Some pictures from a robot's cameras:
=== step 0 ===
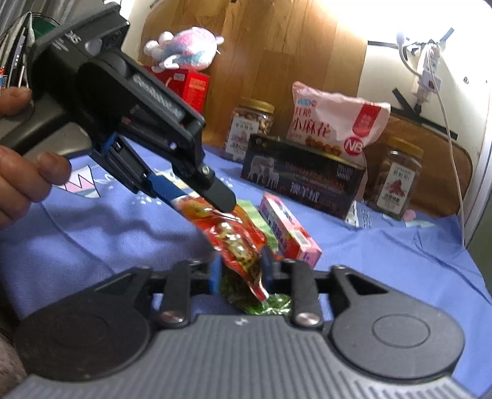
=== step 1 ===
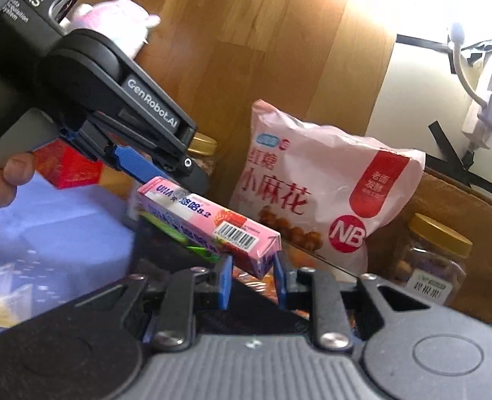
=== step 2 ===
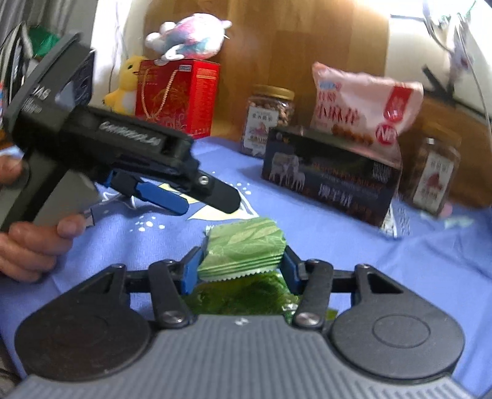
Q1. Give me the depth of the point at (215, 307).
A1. 12.4 centimetres.

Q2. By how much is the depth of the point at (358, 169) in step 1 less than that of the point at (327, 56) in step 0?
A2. 15.2 centimetres.

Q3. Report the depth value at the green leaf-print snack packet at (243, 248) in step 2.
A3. 12.2 centimetres.

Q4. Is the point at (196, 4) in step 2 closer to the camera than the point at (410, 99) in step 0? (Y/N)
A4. N.

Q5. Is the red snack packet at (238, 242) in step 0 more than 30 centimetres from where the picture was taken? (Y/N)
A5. N.

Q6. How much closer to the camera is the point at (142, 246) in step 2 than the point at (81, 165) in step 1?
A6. 23.0 centimetres.

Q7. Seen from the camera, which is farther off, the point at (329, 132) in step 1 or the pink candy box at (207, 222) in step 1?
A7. The point at (329, 132) in step 1.

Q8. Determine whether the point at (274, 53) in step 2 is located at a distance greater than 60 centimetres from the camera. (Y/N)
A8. N.

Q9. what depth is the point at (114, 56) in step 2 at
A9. 67.3 centimetres.

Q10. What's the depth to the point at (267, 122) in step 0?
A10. 51.5 centimetres.

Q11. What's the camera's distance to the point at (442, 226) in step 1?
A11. 28.8 centimetres.

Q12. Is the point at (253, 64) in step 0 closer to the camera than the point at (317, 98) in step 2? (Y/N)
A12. N.

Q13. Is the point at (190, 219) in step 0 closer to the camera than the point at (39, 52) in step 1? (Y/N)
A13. N.

